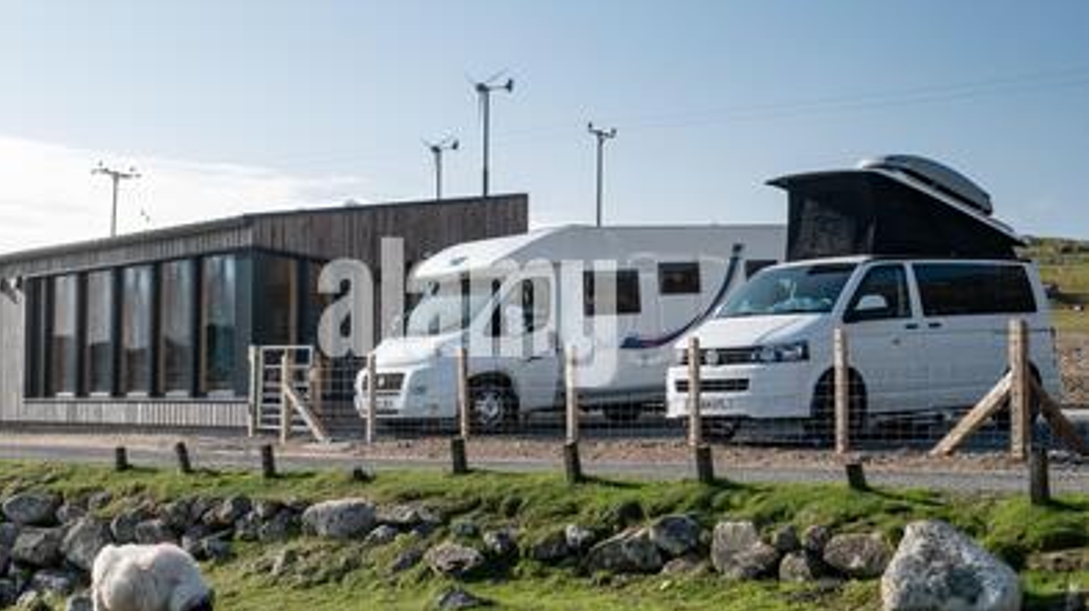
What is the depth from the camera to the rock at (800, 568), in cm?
1157.0
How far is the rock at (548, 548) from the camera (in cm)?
1314.8
